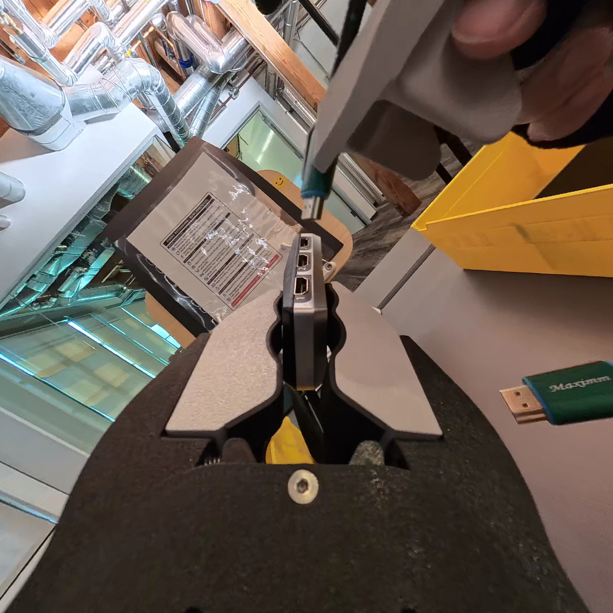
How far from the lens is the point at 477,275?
353mm

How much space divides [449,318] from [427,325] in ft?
0.102

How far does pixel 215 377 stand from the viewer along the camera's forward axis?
0.076 m

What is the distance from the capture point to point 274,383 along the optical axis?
7.5cm

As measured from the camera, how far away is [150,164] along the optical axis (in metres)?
3.418

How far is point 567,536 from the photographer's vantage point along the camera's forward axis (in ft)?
0.481

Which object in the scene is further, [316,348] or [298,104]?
[298,104]

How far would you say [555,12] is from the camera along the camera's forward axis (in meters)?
0.073

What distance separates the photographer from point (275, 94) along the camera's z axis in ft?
13.098

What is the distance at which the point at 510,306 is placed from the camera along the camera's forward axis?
278 mm

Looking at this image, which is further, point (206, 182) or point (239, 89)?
point (239, 89)

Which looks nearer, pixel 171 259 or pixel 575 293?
pixel 575 293

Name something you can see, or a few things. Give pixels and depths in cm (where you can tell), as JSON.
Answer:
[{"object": "slim grey HDMI switch", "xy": [304, 298], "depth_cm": 9.9}, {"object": "blue-collared braided HDMI cable", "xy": [314, 195]}]

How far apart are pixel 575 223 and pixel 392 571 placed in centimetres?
26.9

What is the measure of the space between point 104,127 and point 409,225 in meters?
3.020

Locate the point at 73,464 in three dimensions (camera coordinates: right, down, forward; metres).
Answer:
(-2.236, 1.514, 2.466)

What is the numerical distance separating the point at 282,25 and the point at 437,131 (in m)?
4.240

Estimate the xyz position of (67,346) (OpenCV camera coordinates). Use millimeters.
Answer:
(-3834, 639, 4132)
